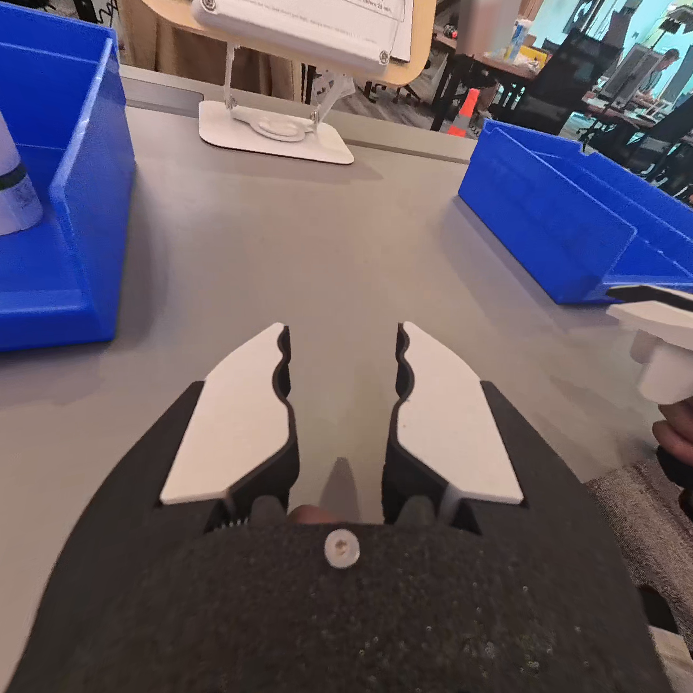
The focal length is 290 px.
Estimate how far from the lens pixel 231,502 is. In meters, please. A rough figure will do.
Around 0.06 m.
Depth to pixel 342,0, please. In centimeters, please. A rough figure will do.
Around 32 cm.
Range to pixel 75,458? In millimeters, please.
Around 148 mm.
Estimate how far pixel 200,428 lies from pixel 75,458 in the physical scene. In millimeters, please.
Around 129 mm.
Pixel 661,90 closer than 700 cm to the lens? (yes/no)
Yes.
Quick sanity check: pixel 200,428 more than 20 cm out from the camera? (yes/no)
No.
